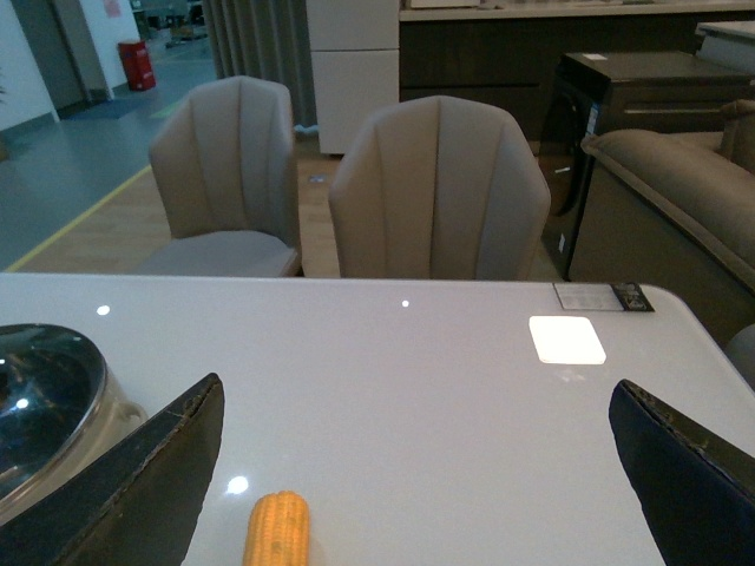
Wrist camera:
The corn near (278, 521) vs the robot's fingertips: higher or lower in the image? Lower
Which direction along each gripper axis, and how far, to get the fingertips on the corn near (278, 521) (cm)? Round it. left 9, down 28, forward 16
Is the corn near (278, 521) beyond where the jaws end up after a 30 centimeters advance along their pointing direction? No
